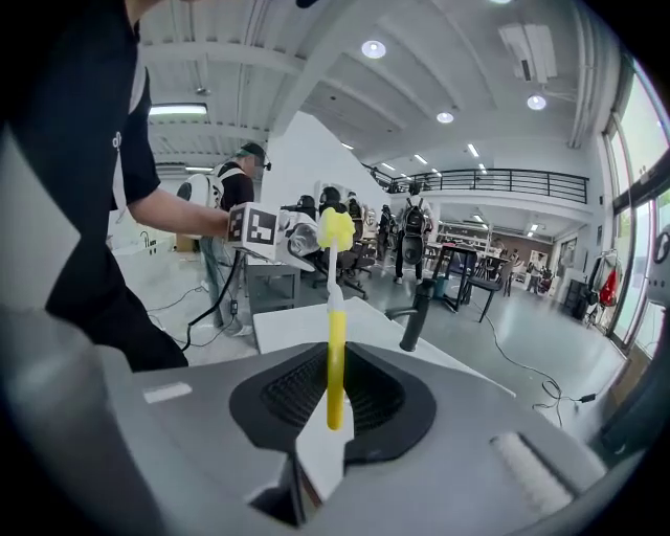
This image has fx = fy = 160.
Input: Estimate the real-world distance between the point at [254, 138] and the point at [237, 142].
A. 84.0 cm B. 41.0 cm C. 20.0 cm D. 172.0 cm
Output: A. 84.0 cm
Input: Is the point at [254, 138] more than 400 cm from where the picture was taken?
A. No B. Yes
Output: A. No
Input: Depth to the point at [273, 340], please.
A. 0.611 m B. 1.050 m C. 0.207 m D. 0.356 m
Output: D. 0.356 m
